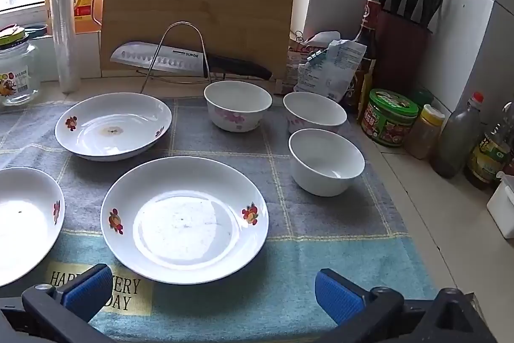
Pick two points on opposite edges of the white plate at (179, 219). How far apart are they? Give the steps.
Actual size ≈ 18.1 cm
Opposite edges: (100, 220), (268, 220)
Size in pixels = 268 - 100 = 168 px
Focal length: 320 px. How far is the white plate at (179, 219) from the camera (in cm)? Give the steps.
Depth = focal length × actual size / size in pixels = 320 × 18.1 / 168 = 34.5 cm
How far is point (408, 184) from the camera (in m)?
0.460
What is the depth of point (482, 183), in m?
0.468
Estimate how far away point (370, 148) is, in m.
0.525
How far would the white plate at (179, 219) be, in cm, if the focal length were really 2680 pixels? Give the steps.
Depth = focal length × actual size / size in pixels = 2680 × 18.1 / 168 = 288.7 cm
